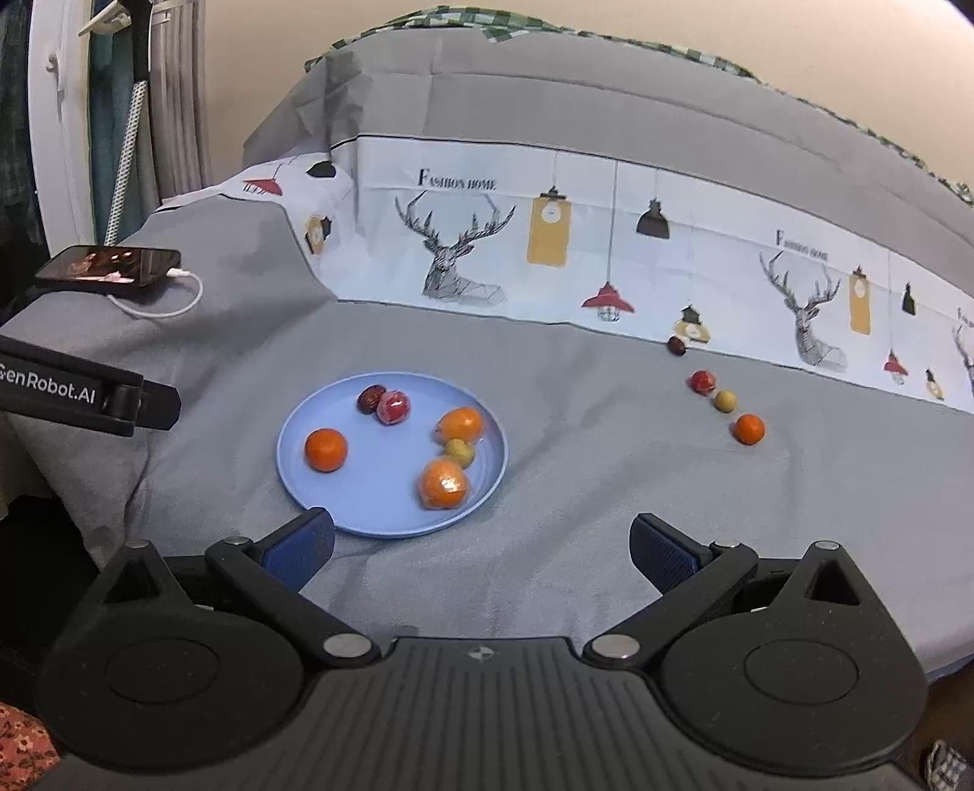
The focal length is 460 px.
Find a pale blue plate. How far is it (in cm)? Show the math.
Pixel: (370, 498)
Endpoints: (276, 455), (508, 455)
Apparent size = 508 - 276 = 232 px
Physical size ≈ 20.3 cm
Depth = focal length · physical size / apparent size = 460 · 20.3 / 232 = 40.2 cm
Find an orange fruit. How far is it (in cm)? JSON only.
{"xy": [326, 449], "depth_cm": 37.0}
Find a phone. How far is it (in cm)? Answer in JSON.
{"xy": [143, 264], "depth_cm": 32.7}
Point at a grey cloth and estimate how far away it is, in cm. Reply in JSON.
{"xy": [607, 429], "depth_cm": 46.4}
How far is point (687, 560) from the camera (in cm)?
9.5
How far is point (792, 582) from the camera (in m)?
0.065
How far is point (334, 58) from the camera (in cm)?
63.0
